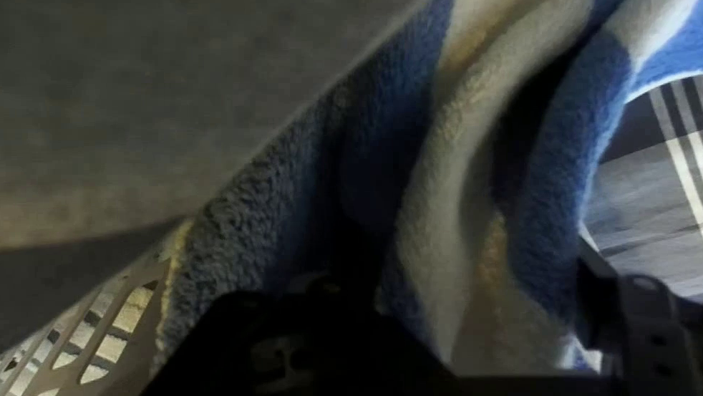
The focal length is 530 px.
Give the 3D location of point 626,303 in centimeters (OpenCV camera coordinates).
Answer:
(5.9, 2.3, 11.3)

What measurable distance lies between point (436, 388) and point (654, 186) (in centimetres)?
29.5

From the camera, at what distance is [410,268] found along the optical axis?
13.5 centimetres

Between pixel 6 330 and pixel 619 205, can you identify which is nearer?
pixel 6 330

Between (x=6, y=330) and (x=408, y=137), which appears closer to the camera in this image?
(x=6, y=330)

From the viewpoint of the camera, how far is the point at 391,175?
16.2 cm

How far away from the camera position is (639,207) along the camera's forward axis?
1.089ft

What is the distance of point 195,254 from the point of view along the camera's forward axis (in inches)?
5.28

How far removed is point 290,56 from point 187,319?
0.296 ft

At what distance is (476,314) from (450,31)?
0.09 meters

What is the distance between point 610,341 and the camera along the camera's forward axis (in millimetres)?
125

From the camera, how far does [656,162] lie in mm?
306

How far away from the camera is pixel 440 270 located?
0.14 metres

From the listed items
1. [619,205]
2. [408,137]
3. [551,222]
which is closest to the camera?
[551,222]

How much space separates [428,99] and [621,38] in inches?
2.47

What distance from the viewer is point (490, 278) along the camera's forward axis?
0.15 meters

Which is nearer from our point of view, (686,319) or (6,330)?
(6,330)

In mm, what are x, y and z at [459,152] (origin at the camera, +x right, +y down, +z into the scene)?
(30, -13, 146)

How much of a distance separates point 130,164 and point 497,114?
0.12 meters

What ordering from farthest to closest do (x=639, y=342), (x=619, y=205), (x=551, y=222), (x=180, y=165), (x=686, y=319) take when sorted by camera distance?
(x=619, y=205) → (x=551, y=222) → (x=686, y=319) → (x=639, y=342) → (x=180, y=165)

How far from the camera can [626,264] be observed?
36.9cm

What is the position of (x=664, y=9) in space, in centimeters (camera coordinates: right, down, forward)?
(10.3, -6.2, 16.9)
